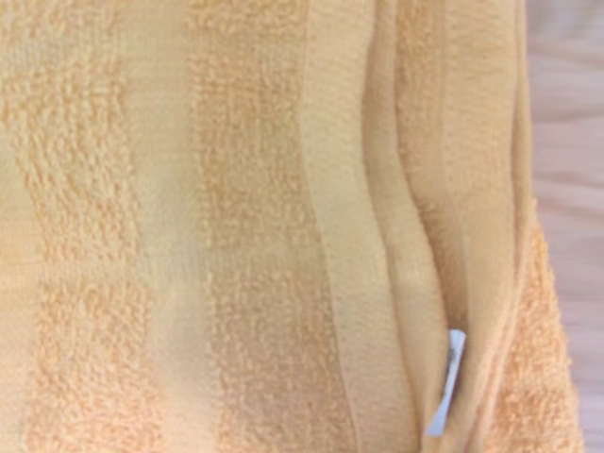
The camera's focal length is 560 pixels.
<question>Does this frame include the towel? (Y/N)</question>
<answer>Y</answer>
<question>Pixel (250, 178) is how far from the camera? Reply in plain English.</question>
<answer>Looking through the camera, pixel (250, 178) is about 0.144 meters away.</answer>
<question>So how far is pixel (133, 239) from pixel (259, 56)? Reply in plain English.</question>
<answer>As the crow flies, pixel (133, 239) to pixel (259, 56) is 0.056 meters.</answer>
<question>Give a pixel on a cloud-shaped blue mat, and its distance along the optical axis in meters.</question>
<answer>I don't see the cloud-shaped blue mat anywhere in the frame.</answer>
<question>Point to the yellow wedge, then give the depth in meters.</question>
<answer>The camera can't see the yellow wedge from here.</answer>
